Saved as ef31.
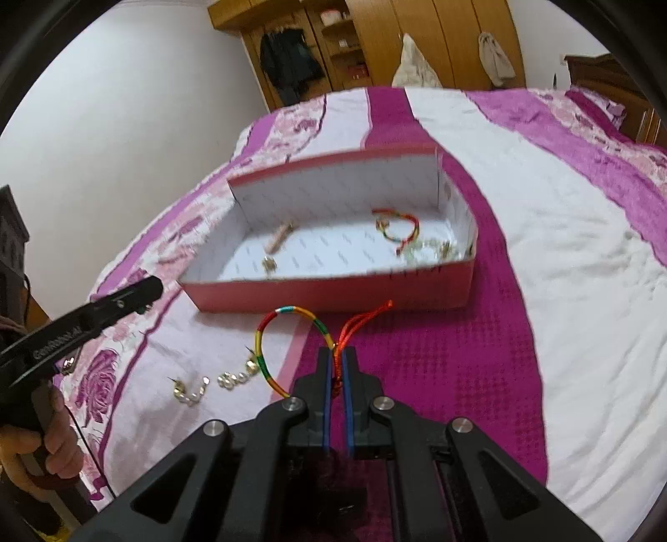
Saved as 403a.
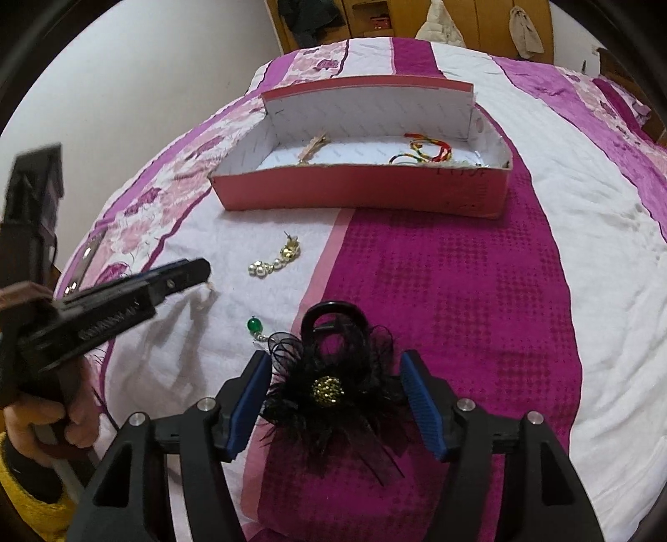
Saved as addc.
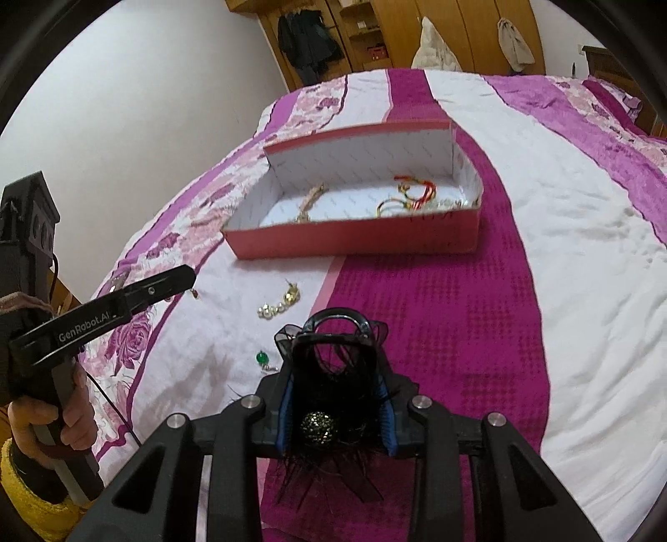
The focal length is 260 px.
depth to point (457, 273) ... 0.197 m
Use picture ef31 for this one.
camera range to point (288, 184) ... 0.301 m
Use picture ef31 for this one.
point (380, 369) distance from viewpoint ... 0.165 m
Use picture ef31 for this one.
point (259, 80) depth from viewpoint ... 2.285 m
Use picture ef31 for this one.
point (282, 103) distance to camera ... 2.518 m
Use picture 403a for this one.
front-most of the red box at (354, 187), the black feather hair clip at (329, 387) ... the black feather hair clip
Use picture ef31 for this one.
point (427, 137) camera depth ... 0.534 m
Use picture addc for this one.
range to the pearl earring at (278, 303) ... 0.234 m
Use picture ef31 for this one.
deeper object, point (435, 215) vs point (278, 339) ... point (435, 215)
